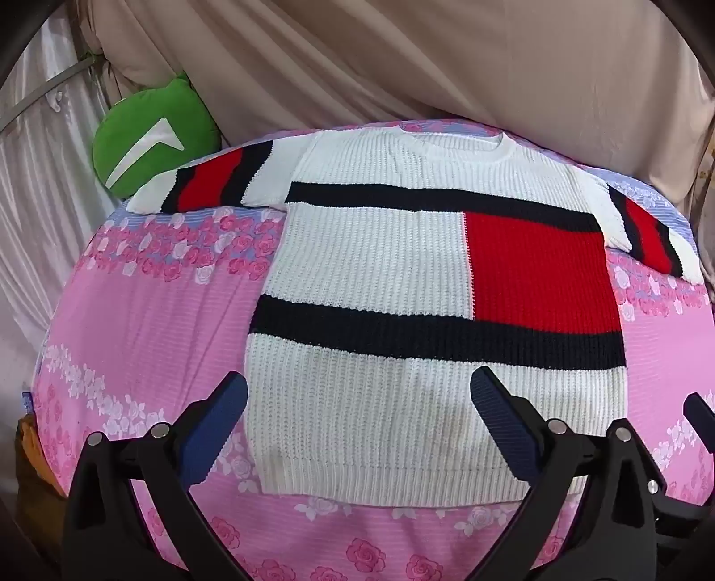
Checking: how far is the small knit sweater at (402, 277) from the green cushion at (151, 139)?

59.3 cm

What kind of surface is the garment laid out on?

A pink floral bedsheet

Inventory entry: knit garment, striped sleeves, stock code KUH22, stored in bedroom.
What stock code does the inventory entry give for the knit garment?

The stock code is KUH22.

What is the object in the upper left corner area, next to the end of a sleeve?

It is a round green cushion with a white shape on it.

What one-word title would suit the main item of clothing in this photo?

Sweater

